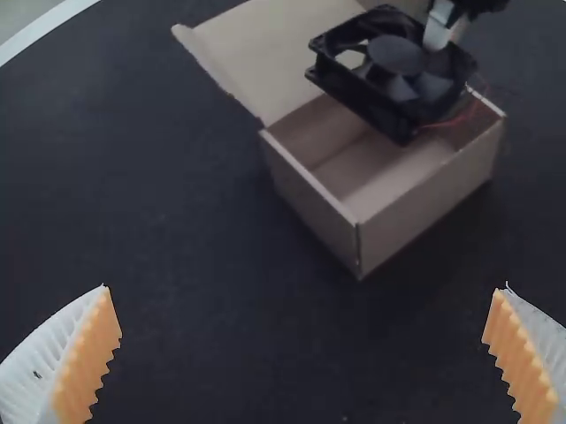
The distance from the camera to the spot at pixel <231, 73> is 16 in.
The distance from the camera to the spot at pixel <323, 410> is 14 in.
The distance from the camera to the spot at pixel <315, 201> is 15 in.
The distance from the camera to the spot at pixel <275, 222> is 18 in.
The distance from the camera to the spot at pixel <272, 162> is 17 in.
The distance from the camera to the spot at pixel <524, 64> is 21 in.
